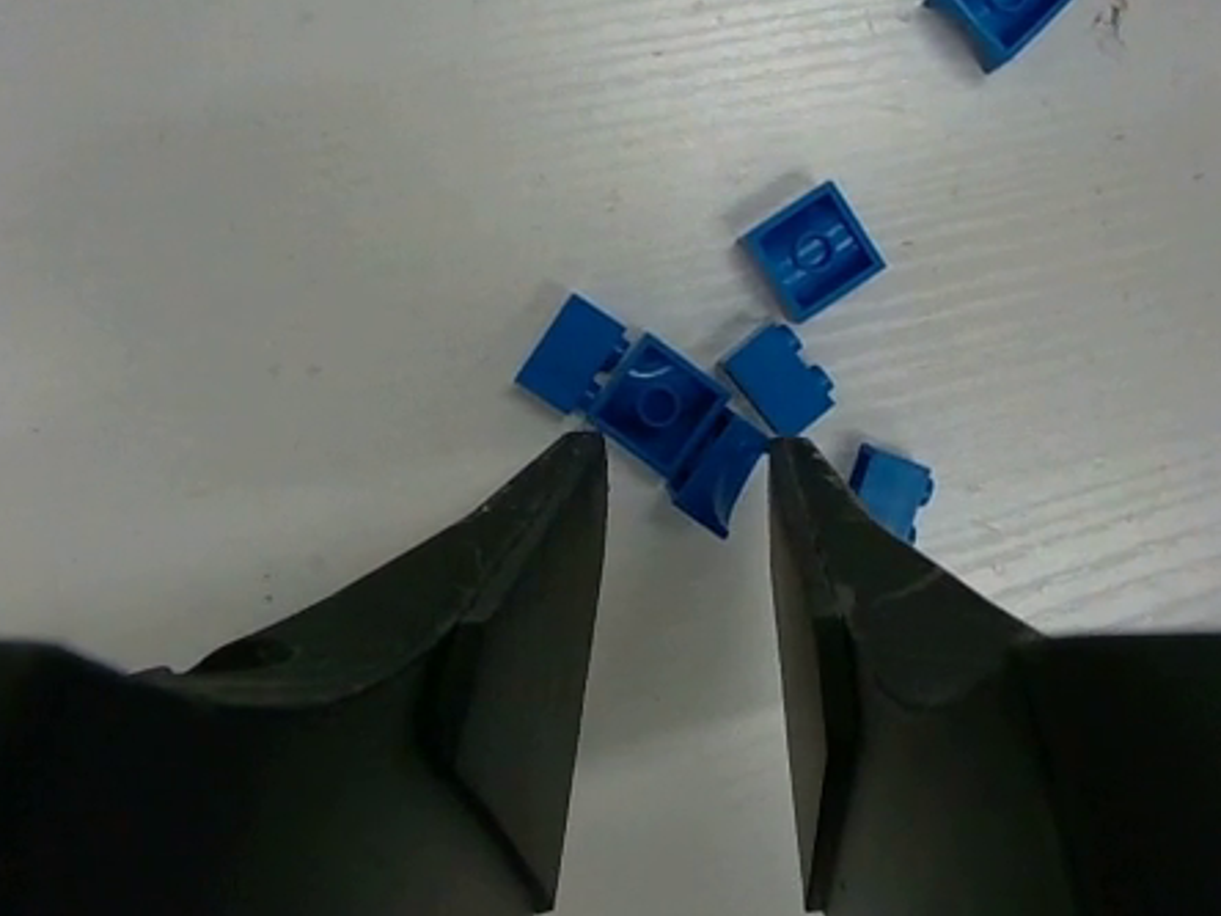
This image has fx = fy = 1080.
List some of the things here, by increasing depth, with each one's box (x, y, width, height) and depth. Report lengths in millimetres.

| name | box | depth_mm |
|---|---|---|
| blue lego brick | [668, 407, 99, 132] | 157 |
| blue lego brick | [514, 294, 116, 119] | 158 |
| blue lego brick | [588, 336, 141, 143] | 158 |
| blue lego brick | [720, 325, 113, 110] | 161 |
| blue lego brick | [742, 182, 144, 140] | 162 |

